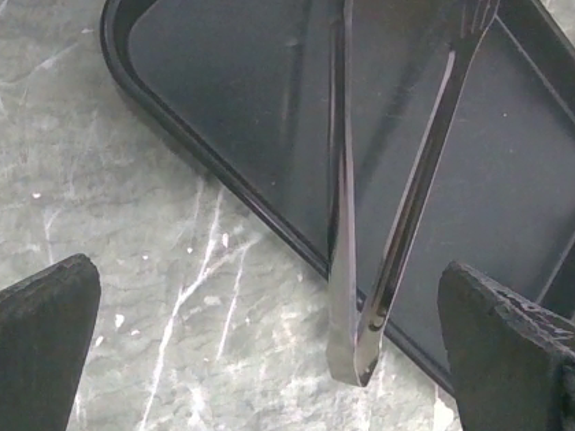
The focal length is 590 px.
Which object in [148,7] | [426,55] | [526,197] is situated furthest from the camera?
[526,197]

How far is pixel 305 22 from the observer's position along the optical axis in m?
0.34

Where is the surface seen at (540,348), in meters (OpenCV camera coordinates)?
(0.038, 0.020, 0.090)

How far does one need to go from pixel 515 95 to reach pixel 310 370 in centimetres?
23.5

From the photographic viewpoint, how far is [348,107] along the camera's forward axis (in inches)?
12.03

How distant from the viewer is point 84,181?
0.29 m

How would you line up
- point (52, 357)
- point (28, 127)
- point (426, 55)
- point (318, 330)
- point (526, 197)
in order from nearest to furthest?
point (52, 357)
point (28, 127)
point (318, 330)
point (426, 55)
point (526, 197)

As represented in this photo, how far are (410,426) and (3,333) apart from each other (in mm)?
311

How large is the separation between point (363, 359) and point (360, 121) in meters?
0.14

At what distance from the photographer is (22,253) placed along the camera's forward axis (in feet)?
0.90

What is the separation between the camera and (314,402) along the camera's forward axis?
0.34 meters

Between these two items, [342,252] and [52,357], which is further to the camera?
[342,252]

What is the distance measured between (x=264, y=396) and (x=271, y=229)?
3.69 inches

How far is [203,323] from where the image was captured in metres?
0.31

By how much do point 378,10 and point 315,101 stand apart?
7.5 centimetres

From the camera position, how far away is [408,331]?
1.191 ft

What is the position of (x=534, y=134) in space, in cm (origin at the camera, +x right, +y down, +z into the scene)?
(17.5, -5.7, 41.4)

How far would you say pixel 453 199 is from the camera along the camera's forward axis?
38.1 centimetres

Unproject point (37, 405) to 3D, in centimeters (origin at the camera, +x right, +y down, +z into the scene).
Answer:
(-4.9, 3.7, 11.6)

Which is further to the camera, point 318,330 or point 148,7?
point 318,330

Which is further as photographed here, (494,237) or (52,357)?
(494,237)

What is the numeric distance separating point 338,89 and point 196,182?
0.09m

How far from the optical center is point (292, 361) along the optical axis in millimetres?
332
